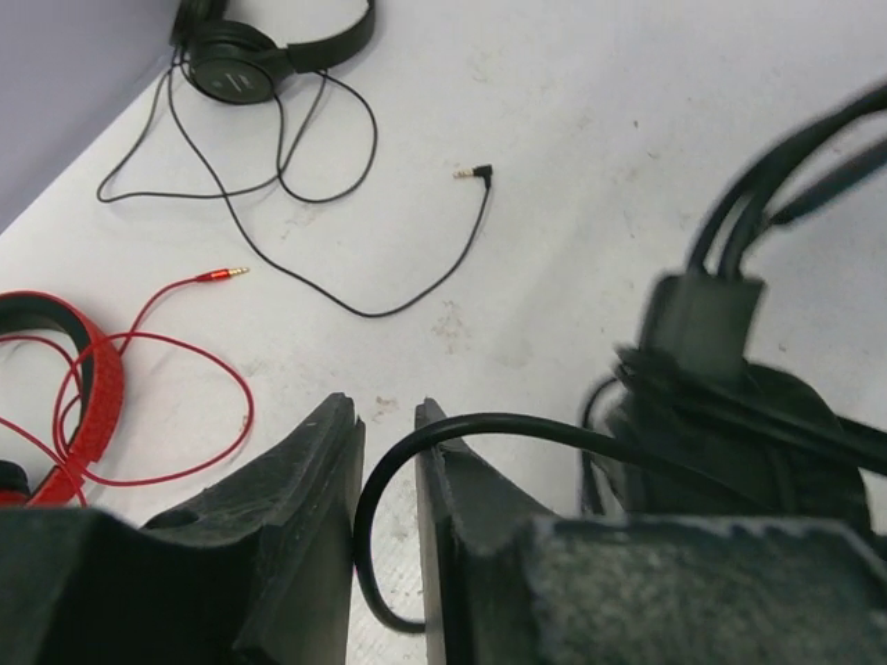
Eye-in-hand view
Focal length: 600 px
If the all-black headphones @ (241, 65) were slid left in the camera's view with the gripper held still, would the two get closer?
no
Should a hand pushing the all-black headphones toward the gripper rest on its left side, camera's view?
yes
